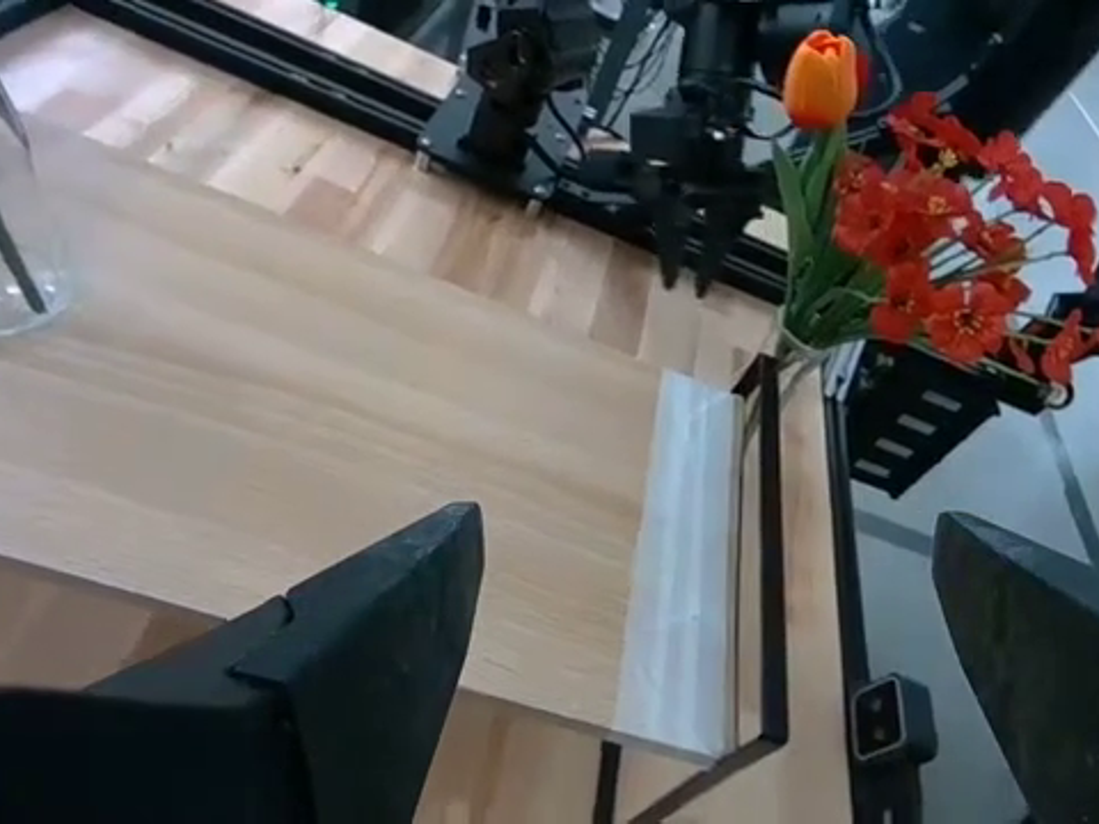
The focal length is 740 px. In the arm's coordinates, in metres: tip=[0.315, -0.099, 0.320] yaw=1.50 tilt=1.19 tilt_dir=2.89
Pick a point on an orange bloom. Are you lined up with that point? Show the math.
Orange bloom: at (818, 94)
Where the gripper would land if lowered vertically: below the picture
Offset right in the picture ≈ 0.082 m
Offset up in the picture ≈ 0.302 m
Picture right, in the arm's axes = (cos(yaw), sin(yaw)) = (cos(1.50), sin(1.50)) = (0.071, 0.997)
Picture up, in the arm's axes = (-sin(yaw), cos(yaw)) = (-0.997, 0.071)
Move = offset right × picture right + offset up × picture up = 0.082 × (0.071, 0.997) + 0.302 × (-0.997, 0.071) = (-0.295, 0.103) m
Target = tip + move = (0.315, -0.099) + (-0.295, 0.103) = (0.020, 0.004) m
Distance to move = √((-0.295)² + 0.103²) = 0.312 m
Lined up (within 0.02 m)? 0.312 ≥ 0.02, so no
